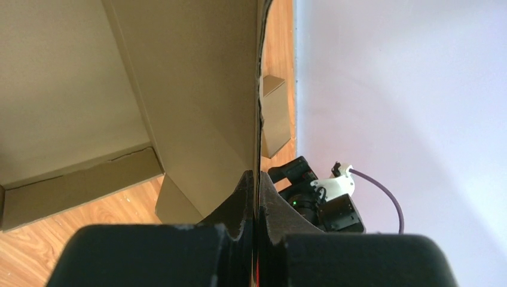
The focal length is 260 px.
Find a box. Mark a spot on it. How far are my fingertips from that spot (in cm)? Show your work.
Where the fingertips would meet: pixel (255, 176), depth: about 14.9 cm
Box: pixel (275, 100), depth: about 58.1 cm
Forward = object depth - fingertip depth = 58.1 - 14.9 = 43.2 cm
Right of the fingertips: about 4.0 cm
Down from the fingertips: about -12.1 cm
Distance = sqrt(forward^2 + right^2 + down^2) = sqrt(43.2^2 + 4.0^2 + (-12.1)^2) = 45.0 cm
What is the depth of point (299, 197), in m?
0.48
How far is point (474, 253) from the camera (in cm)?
63.4
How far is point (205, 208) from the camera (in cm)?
25.0
